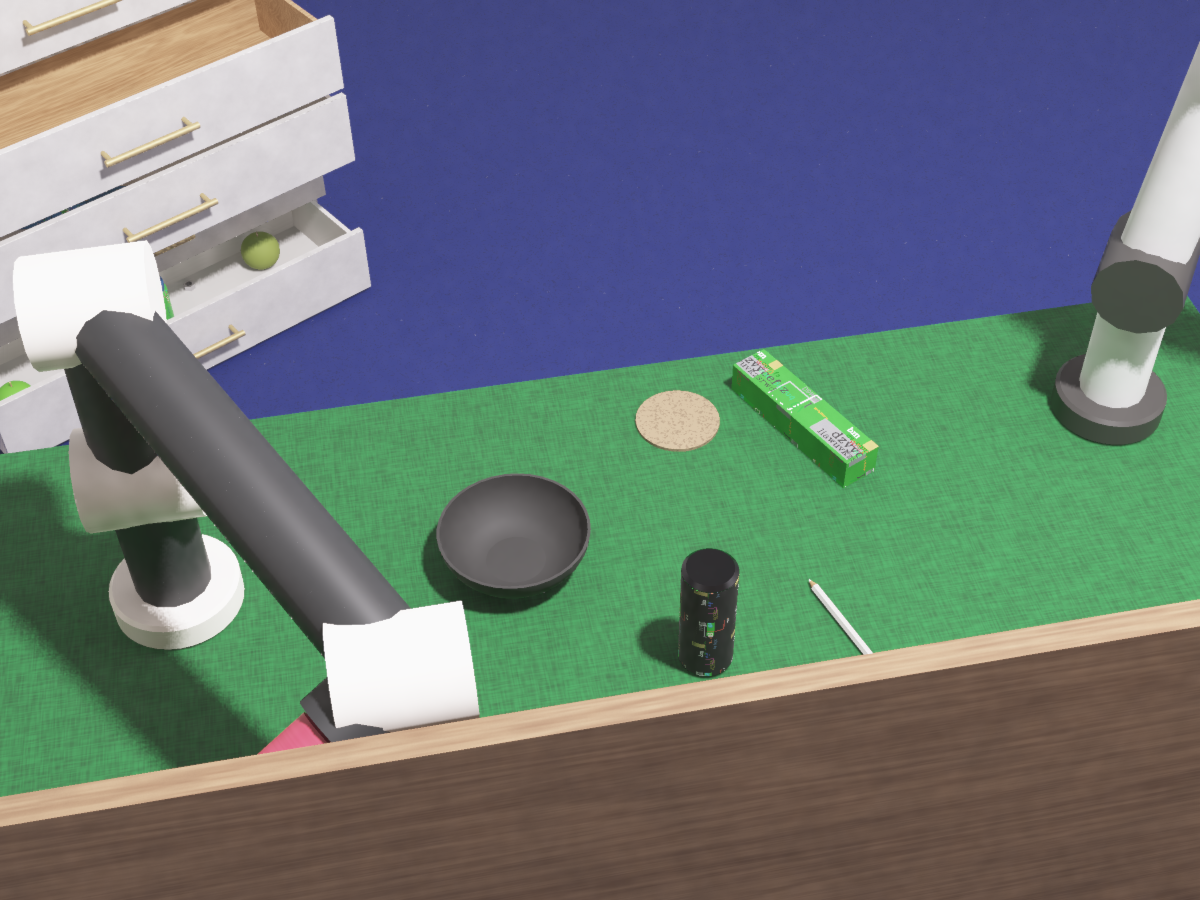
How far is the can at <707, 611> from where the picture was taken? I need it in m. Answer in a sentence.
The camera's distance to the can at <707, 611> comes out to 1.46 meters.
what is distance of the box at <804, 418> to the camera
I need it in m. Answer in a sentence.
From the viewpoint of this photo, the box at <804, 418> is 1.72 meters away.
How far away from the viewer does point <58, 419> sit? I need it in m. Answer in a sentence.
Point <58, 419> lies at roughly 2.67 meters from the camera.
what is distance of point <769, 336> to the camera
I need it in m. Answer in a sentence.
Looking through the camera, point <769, 336> is about 2.89 meters away.
